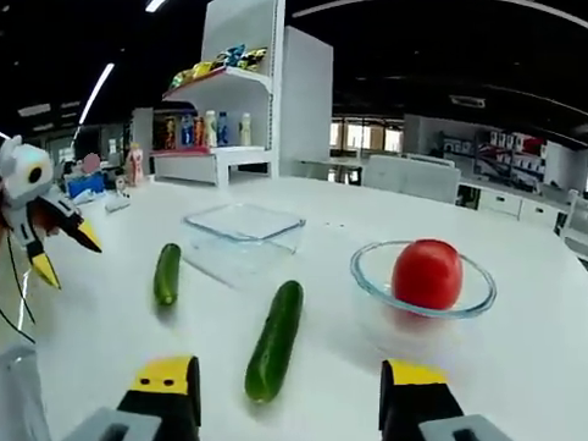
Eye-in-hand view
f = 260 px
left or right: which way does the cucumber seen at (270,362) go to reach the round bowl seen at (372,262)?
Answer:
right
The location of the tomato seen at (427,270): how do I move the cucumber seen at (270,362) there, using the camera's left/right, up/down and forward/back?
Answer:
right by 12.7 centimetres, up by 7.0 centimetres, forward by 0.6 centimetres
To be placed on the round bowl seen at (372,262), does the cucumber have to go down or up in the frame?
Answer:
up
